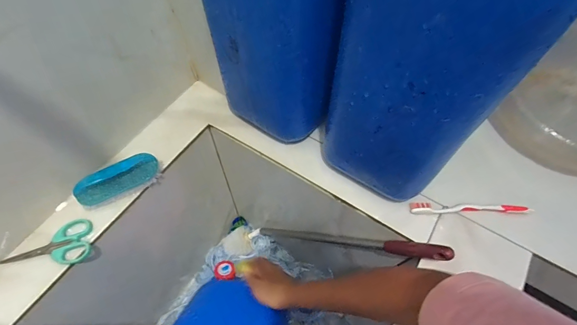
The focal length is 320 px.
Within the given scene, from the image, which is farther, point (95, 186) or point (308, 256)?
point (308, 256)

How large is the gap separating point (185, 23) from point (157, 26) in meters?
0.06

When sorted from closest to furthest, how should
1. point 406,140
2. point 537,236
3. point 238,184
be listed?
point 406,140, point 537,236, point 238,184

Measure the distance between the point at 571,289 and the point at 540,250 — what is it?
0.301ft

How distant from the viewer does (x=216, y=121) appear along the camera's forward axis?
1.875 ft

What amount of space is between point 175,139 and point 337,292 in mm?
359

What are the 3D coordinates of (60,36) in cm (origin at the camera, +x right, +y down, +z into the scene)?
(-27.5, -15.1, 38.6)

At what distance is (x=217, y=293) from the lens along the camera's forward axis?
19.61 inches

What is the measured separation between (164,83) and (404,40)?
0.42m

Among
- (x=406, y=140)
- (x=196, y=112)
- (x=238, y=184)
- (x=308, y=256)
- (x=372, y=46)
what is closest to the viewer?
(x=372, y=46)

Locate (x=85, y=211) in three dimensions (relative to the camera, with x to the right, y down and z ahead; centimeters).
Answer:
(-30.9, 7.5, 48.8)

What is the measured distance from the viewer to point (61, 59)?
15.64 inches

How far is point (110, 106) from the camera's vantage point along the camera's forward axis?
47.4 centimetres

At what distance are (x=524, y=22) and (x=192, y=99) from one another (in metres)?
0.51

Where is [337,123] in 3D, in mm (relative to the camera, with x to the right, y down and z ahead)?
(64, -51, 415)

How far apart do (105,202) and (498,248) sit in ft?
1.93

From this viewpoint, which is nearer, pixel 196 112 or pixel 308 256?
pixel 196 112

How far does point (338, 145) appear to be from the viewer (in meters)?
0.44

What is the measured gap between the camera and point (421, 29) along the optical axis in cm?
24.7

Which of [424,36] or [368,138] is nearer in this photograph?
[424,36]

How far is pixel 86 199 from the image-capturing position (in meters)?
0.48

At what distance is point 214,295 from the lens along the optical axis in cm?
49.0

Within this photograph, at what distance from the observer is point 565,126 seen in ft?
1.67
